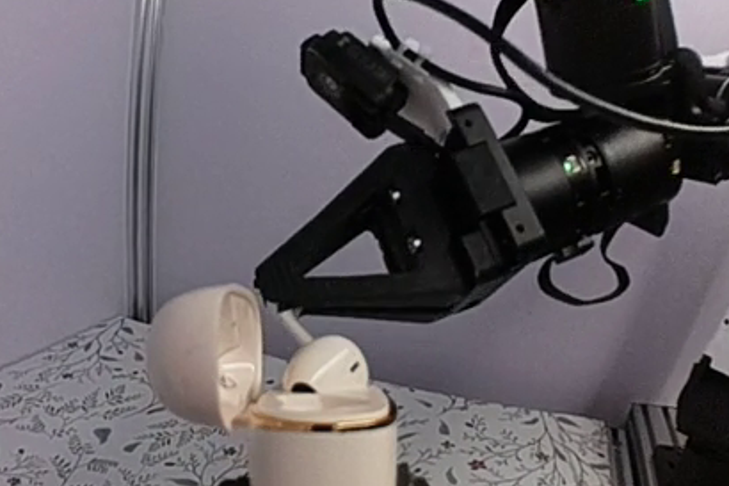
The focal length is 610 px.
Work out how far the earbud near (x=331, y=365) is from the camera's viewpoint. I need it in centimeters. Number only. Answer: 9
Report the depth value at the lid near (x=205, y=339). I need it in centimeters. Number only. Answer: 8
